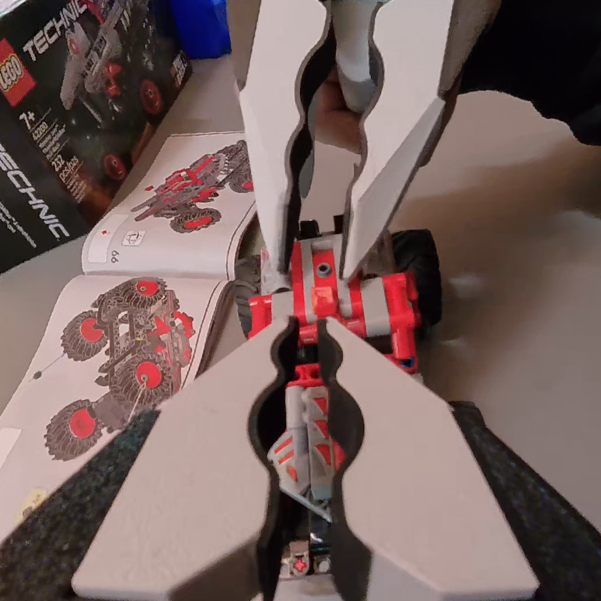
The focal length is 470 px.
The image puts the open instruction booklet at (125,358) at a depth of 30.9cm.
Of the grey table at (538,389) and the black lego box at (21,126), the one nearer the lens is the grey table.
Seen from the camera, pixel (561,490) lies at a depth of 21.0cm.
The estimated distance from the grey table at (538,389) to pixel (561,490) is 5.6cm.
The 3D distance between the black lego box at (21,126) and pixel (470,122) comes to 34.2cm.
